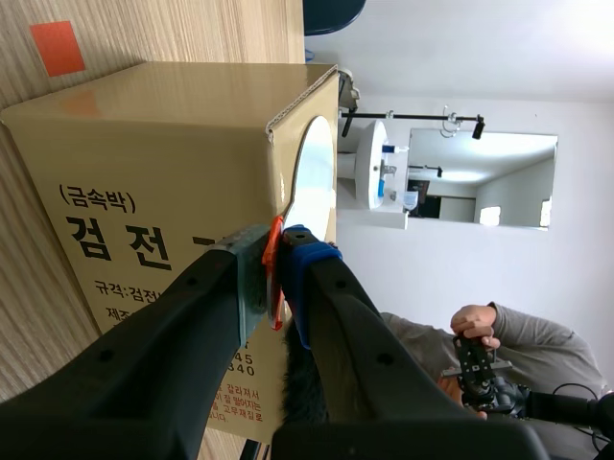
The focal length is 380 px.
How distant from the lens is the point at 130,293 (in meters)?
0.167

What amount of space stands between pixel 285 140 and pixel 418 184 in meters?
2.621

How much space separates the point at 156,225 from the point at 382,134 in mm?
2247

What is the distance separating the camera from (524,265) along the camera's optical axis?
2.310m

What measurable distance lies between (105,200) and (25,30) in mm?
77

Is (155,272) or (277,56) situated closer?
(155,272)

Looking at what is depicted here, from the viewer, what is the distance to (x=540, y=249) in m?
2.280

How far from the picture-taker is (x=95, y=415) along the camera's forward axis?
0.170 ft

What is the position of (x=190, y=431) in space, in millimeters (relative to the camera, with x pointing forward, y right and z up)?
(74, -25, -41)

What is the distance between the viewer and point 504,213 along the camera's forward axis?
2510 mm

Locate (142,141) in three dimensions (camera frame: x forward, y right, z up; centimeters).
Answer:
(12.1, -5.5, 2.8)

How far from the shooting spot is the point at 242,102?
134mm

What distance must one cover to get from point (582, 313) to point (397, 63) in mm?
1836

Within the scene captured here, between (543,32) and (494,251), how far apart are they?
4.168ft

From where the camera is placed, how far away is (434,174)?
2599 millimetres

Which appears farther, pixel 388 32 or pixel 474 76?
pixel 474 76

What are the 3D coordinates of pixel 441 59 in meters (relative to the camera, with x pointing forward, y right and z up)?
(1.904, 0.660, 0.860)

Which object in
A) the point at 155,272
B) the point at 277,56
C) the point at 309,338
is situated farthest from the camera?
the point at 277,56

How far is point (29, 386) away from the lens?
0.543ft

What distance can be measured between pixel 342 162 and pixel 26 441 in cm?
243.2

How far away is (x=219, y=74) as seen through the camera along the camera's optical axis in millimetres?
175

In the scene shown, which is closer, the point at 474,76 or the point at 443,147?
the point at 474,76

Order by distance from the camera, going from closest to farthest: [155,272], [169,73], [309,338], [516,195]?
[309,338], [155,272], [169,73], [516,195]
